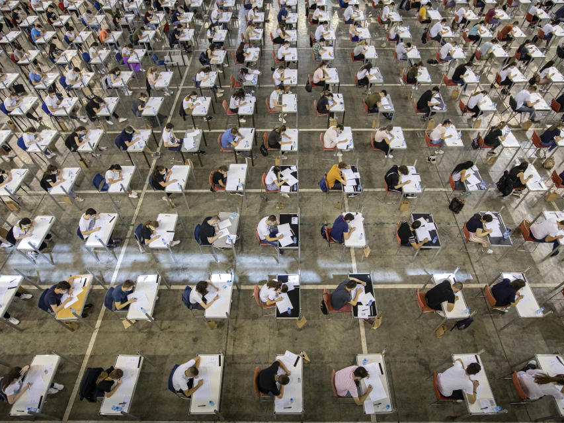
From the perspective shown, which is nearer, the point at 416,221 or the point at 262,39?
the point at 416,221

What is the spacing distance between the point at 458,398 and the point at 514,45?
1697 cm

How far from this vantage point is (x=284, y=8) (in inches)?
652

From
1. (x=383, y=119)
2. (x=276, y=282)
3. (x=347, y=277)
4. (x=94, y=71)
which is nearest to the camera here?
(x=276, y=282)

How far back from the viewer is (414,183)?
9.08 metres

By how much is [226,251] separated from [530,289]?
7.14 meters

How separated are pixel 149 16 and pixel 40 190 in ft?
33.2

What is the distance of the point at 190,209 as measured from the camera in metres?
10.3

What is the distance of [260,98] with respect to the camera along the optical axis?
1370 cm

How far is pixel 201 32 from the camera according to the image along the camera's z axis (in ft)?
57.6

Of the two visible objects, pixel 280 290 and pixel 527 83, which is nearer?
pixel 280 290

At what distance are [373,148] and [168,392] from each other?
8.45 metres

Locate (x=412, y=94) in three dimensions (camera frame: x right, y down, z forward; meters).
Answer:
(5.09, -4.55, 13.29)

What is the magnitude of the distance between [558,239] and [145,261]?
33.9 feet

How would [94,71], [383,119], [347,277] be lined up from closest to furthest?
[347,277], [383,119], [94,71]

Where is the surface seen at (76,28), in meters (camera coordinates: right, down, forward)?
(-10.64, -9.48, 18.15)

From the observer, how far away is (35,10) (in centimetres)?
1768

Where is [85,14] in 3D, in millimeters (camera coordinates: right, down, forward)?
(-9351, -9385, 16695)

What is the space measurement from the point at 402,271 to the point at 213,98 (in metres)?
9.70

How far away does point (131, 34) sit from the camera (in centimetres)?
1758

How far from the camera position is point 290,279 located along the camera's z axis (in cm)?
780

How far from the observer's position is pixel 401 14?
18.1 m

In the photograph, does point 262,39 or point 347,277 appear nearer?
point 347,277
